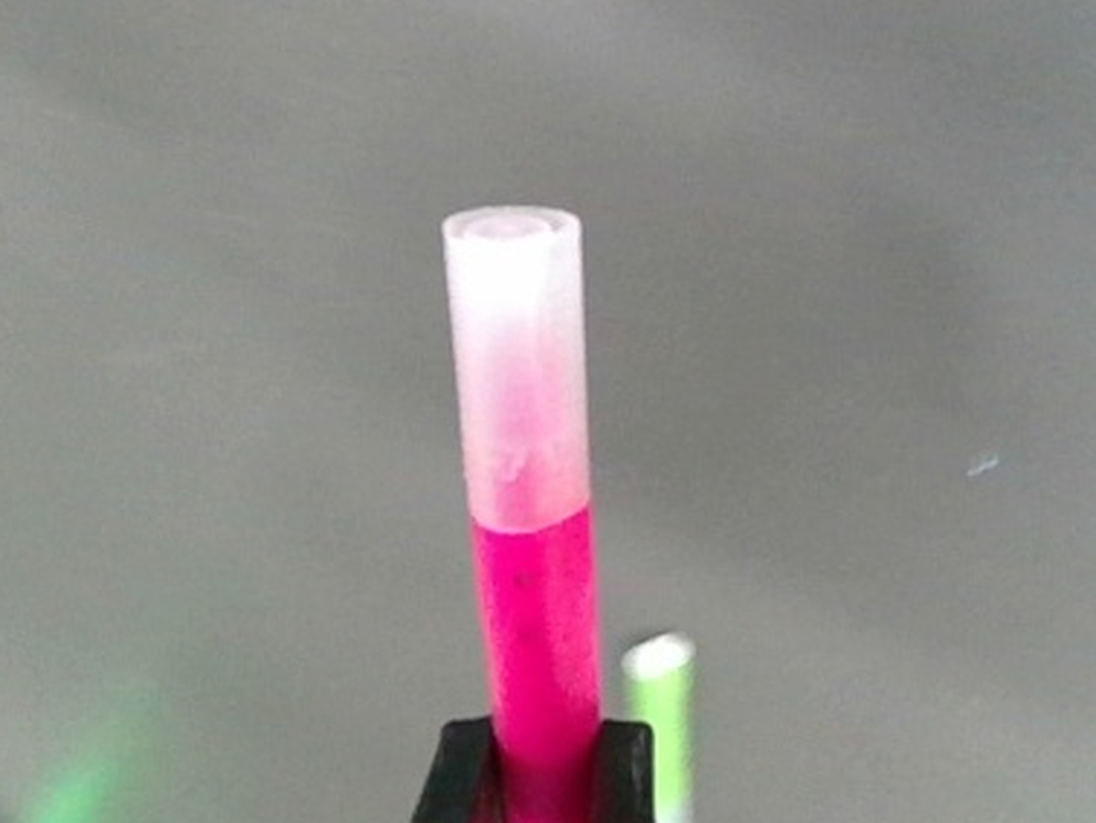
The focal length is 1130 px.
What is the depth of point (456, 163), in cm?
30.2
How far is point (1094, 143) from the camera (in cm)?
27.6
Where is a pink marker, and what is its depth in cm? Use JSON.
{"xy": [511, 256], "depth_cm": 12.0}
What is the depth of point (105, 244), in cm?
33.4
